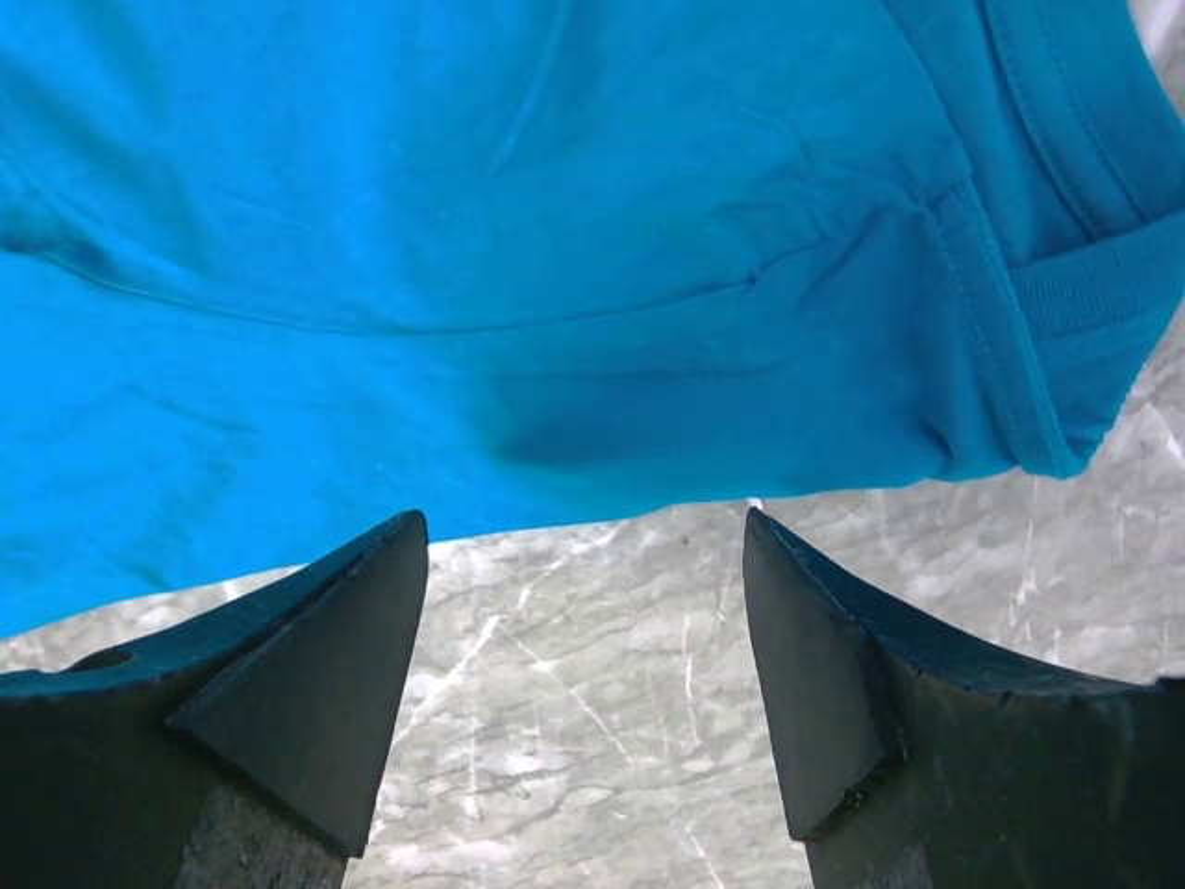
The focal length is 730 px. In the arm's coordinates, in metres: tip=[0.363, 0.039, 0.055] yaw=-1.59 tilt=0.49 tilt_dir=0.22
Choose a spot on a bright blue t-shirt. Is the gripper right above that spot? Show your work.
Bright blue t-shirt: at (508, 263)
Spot straight below the gripper: (601, 474)
Offset right in the image: about -0.018 m
Offset up in the image: about 0.051 m
Image right, in the arm's axes = (cos(yaw), sin(yaw)) = (cos(-1.59), sin(-1.59)) = (-0.019, -1.000)
Image up, in the arm's axes = (-sin(yaw), cos(yaw)) = (1.000, -0.019)
Move = offset right * image right + offset up * image up = -0.018 * (-0.019, -1.000) + 0.051 * (1.000, -0.019) = (0.051, 0.017) m
Target = tip + move = (0.363, 0.039) + (0.051, 0.017) = (0.414, 0.056) m
Distance to move = sqrt(0.051^2 + 0.017^2) = 0.054 m
Lined up (within 0.02 m)? 0.054 >= 0.02, so no
